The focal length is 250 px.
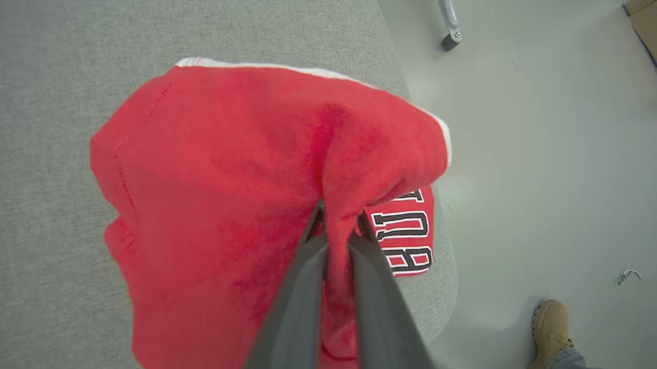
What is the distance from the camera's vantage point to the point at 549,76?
3.330 feet

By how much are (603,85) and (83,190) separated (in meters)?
1.705

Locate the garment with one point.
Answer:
[246,169]

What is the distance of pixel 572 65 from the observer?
1.068 m

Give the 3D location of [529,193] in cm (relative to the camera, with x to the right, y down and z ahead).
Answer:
(67.4, 3.1, 82.9)

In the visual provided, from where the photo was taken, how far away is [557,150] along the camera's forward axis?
0.880 m

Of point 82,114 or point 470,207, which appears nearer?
point 82,114

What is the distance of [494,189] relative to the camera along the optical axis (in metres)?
0.772

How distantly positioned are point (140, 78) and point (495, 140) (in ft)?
3.000

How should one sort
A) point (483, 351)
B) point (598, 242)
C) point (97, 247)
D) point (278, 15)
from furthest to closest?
point (598, 242)
point (483, 351)
point (278, 15)
point (97, 247)

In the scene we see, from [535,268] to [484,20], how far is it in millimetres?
943

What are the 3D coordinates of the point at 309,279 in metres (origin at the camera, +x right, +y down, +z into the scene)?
(-0.005, 0.026, 0.068)

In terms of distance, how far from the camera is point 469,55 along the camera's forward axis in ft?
2.878

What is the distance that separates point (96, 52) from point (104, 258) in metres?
0.165

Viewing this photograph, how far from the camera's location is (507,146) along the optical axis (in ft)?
2.667

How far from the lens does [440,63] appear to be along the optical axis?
832 mm

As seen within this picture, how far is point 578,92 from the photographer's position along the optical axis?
1.028 metres

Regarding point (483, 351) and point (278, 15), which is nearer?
point (278, 15)

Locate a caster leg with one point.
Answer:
(449,25)
